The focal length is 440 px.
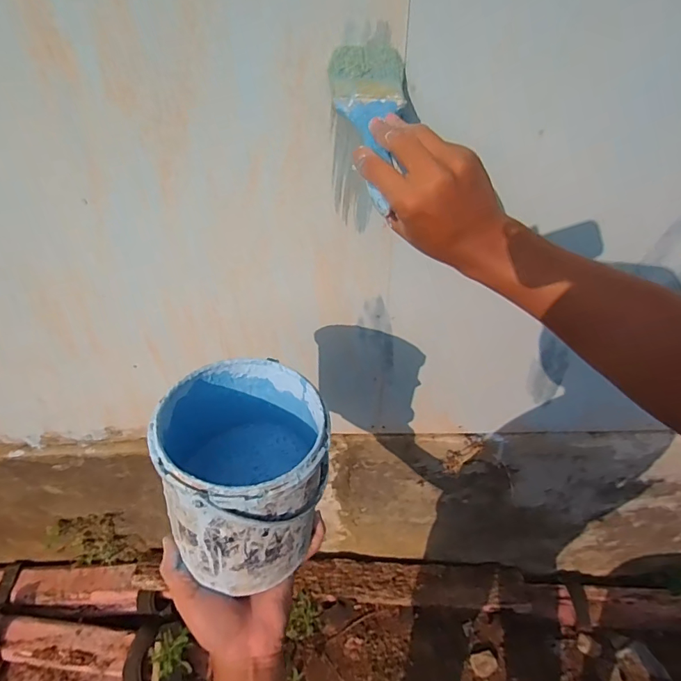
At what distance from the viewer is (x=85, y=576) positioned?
51.13 inches

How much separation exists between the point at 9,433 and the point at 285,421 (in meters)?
0.73

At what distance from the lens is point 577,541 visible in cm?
124.7

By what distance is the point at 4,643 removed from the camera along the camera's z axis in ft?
3.91

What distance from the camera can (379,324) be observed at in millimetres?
677

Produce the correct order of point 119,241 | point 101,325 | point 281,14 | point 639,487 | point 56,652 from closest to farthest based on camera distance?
point 281,14 < point 119,241 < point 101,325 < point 639,487 < point 56,652

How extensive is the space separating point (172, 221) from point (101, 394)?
0.42 metres

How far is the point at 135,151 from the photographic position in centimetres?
46.3

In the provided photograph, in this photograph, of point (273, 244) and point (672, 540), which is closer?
point (273, 244)

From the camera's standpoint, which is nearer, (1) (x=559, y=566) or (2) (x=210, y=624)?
(2) (x=210, y=624)

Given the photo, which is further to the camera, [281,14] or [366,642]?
[366,642]

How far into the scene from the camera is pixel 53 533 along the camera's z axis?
111.8cm

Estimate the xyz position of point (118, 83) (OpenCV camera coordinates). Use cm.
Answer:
(-23.1, -26.8, 41.3)

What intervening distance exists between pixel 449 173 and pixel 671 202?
1.314ft

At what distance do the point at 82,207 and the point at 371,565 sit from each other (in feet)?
3.95

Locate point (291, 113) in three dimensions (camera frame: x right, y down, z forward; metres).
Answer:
(-0.055, -0.247, 0.447)

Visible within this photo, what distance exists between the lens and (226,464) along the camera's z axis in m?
0.48

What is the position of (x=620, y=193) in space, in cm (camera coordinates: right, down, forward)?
(34.5, -18.6, 55.0)

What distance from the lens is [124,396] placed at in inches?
31.24

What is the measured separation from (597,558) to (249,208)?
133.3cm

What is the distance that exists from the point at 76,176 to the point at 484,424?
79.0 cm

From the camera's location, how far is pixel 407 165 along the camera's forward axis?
1.087 ft

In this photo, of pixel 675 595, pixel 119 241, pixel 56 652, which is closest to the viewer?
pixel 119 241
